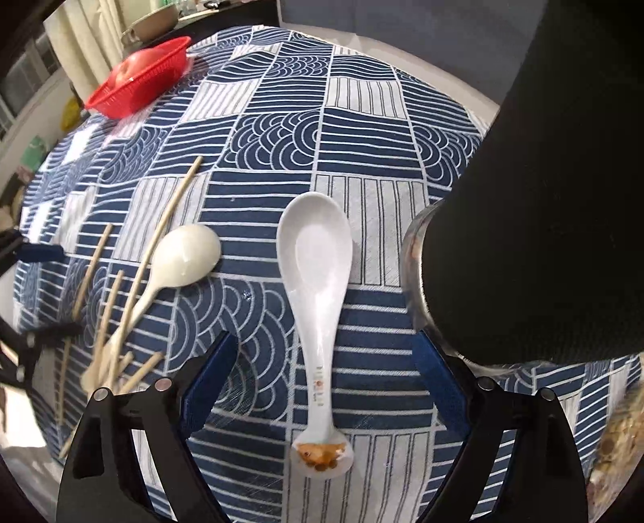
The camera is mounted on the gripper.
1. what is distance between the white ceramic spoon near <318, 290> and pixel <302, 312>
[A] 0.5 inches [B] 2.1 inches [C] 4.2 inches [D] 1.0 inches
A
2. Which has the larger distance to the camera, the white ceramic spoon near <318, 290> or the counter near <362, 101>?
[A] the counter [B] the white ceramic spoon
A
3. Need the closer of pixel <325, 316> and pixel <498, 331> to the camera.
[A] pixel <325, 316> [B] pixel <498, 331>
B
4. Depth order question: does pixel <191, 81> come after pixel <151, 178> going away from the camera?
[A] Yes [B] No
A
5. Straight-line distance, pixel <498, 331> to the counter near <362, 101>?
[A] 8.3 inches [B] 12.7 inches
A
6. What's the camera's distance to pixel <306, 243>?
[A] 2.5 inches [B] 4.5 inches
B
7. How far is pixel <302, 312> from where the picture was taken?
[A] 2.6 inches [B] 4.5 inches
B
8. Camera-to-pixel <470, 243> range?
[A] 11.5 inches [B] 1.5 inches [C] 2.9 inches [D] 5.8 inches
C
